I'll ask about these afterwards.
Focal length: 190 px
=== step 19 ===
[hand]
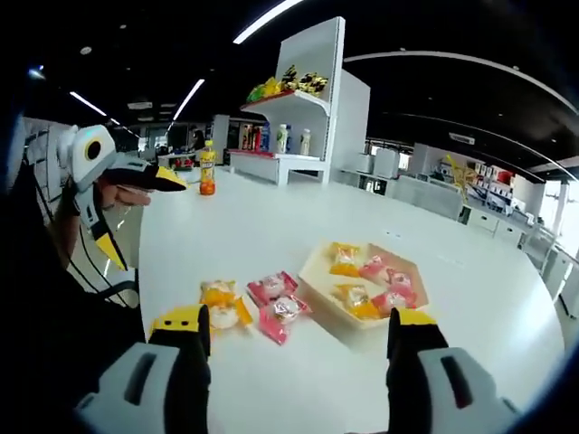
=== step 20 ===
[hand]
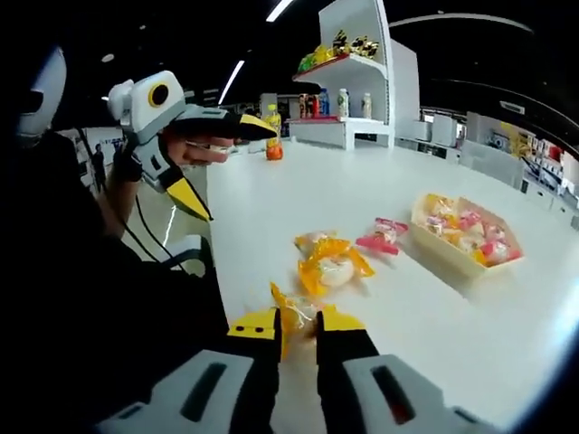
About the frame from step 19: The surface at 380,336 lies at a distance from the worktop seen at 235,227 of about 38.9 cm.
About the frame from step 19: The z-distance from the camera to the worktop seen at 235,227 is 45.3 cm.
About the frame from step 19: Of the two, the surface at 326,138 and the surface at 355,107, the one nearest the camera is the surface at 326,138.
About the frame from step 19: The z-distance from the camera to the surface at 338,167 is 294.0 cm.
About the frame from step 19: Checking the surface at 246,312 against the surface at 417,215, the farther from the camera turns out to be the surface at 417,215.
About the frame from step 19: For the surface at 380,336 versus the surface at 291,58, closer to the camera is the surface at 380,336.
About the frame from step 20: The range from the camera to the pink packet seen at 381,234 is 19.9 cm.
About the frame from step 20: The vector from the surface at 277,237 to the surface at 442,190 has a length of 43.6 cm.
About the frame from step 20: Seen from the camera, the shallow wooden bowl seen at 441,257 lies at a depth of 17.3 cm.
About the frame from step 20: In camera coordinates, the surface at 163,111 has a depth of 14.5 cm.
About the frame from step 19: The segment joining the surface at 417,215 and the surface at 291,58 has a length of 151.8 cm.
